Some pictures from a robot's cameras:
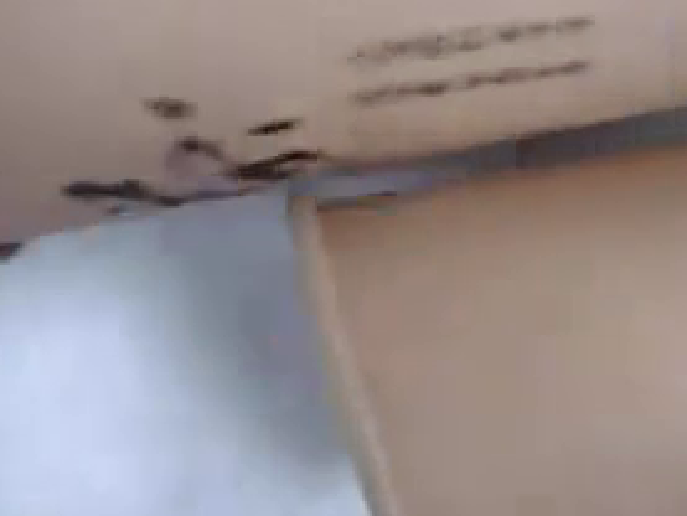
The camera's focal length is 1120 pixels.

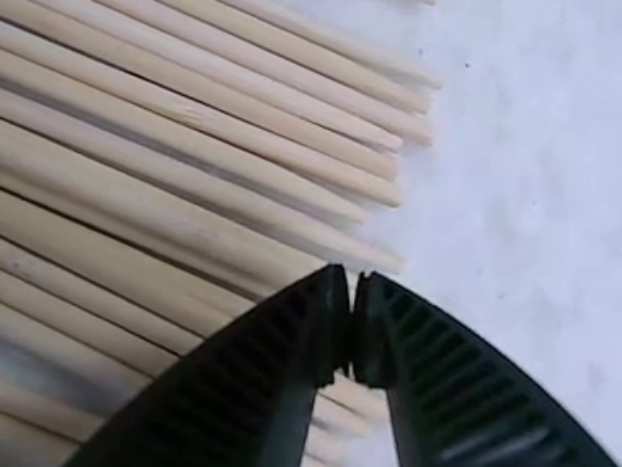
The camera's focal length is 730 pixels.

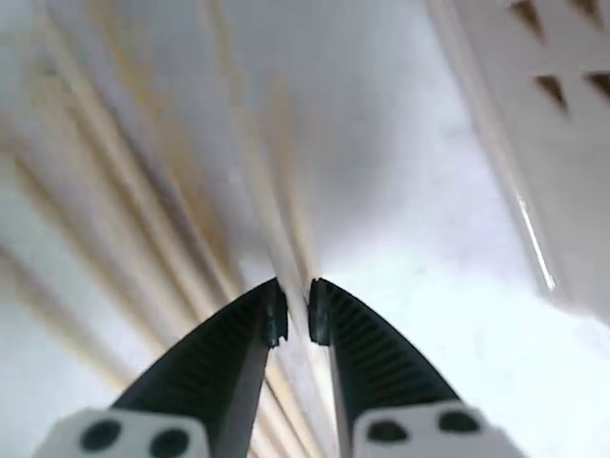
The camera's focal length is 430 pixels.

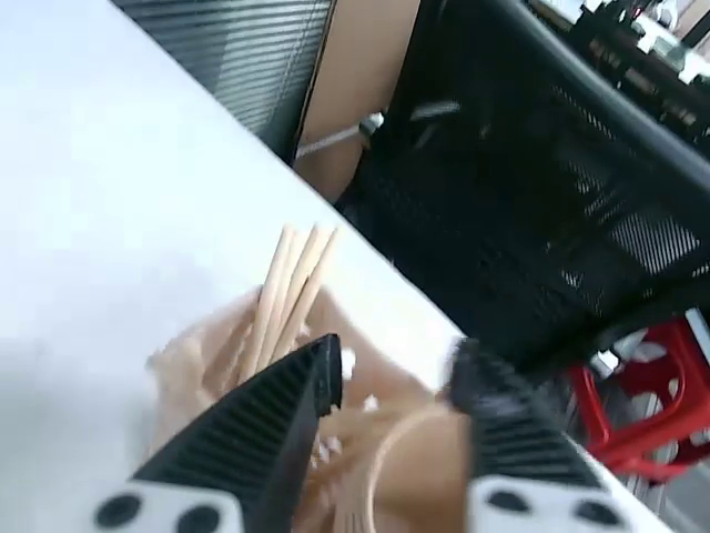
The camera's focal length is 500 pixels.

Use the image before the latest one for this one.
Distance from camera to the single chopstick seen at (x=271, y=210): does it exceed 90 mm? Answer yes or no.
yes

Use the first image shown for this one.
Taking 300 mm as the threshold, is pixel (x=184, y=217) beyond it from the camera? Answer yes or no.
no

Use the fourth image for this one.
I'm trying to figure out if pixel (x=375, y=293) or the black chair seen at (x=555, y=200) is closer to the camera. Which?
Pixel (x=375, y=293) is in front.

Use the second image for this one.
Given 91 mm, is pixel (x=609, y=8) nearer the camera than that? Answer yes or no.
no

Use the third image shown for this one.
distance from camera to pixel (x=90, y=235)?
Estimated at 125 mm.

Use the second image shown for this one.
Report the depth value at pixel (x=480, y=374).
I'd estimate 104 mm.

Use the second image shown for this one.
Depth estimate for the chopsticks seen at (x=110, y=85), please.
Roughly 184 mm.

